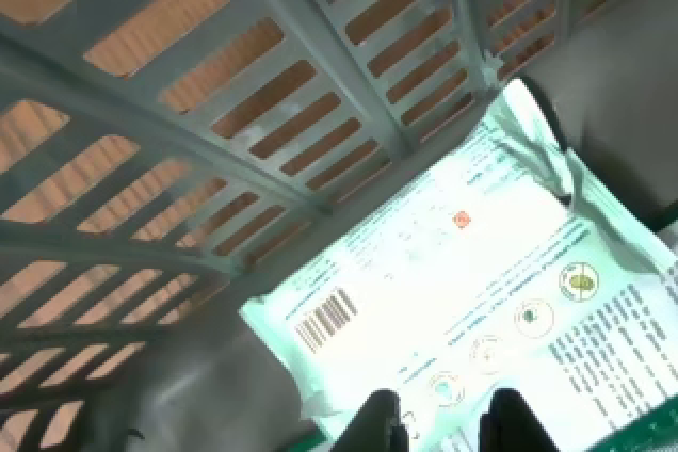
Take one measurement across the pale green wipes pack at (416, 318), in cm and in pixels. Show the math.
True size ≈ 13.0 cm
Edge pixels: (306, 411), (589, 175)
Size in the image = √((589 − 306)² + (411 − 175)²) = 368 px
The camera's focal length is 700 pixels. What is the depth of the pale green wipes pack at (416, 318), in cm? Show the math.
Depth = focal length × true size ÷ size in the image = 700 × 13.0 ÷ 368 = 24.7 cm
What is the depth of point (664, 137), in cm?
25.8
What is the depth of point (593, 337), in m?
0.247
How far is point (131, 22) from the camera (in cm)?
10.3
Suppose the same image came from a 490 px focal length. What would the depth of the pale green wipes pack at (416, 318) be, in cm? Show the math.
Depth = focal length × true size ÷ size in the image = 490 × 13.0 ÷ 368 = 17.3 cm
